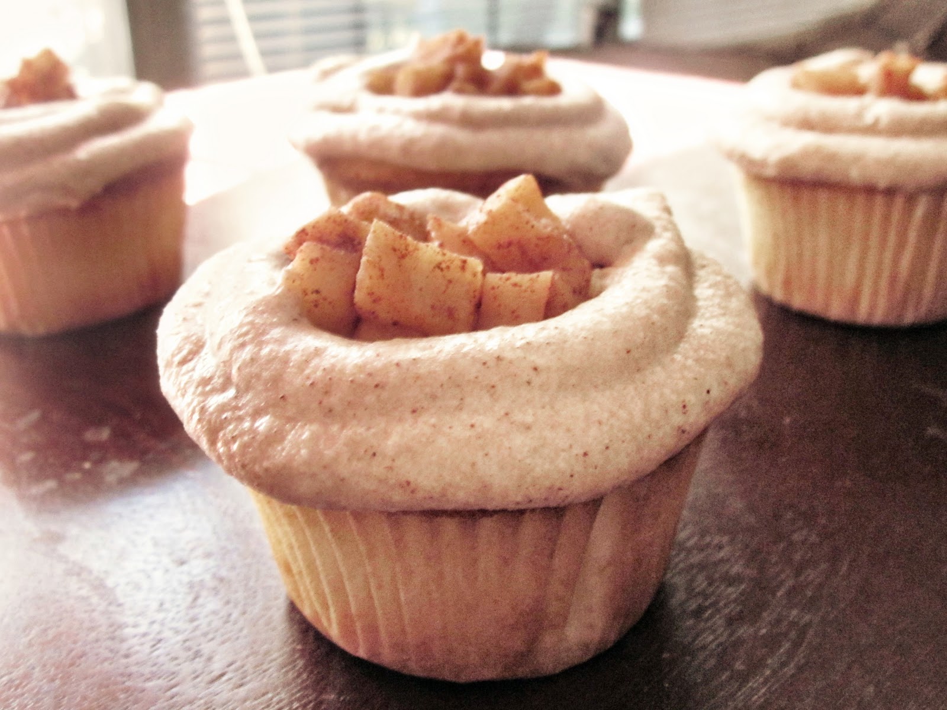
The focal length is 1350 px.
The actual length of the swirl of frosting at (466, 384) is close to 7.8 centimetres.
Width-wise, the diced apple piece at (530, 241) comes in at 1.2 centimetres.
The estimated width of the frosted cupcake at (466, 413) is 7.8 centimetres.
